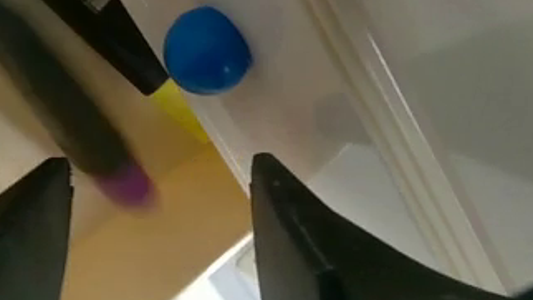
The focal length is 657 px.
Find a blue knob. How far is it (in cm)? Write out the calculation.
Location: (206, 49)
Opposite edges: (178, 19), (234, 88)
Size in pixels = √((234 - 178)² + (88 - 19)²) = 89 px
Physical size ≈ 1.9 cm
Depth = focal length × physical size / size in pixels = 657 × 1.9 / 89 = 14.0 cm
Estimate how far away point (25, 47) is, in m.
0.242
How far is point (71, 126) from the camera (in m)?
0.252
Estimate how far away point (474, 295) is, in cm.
7.0
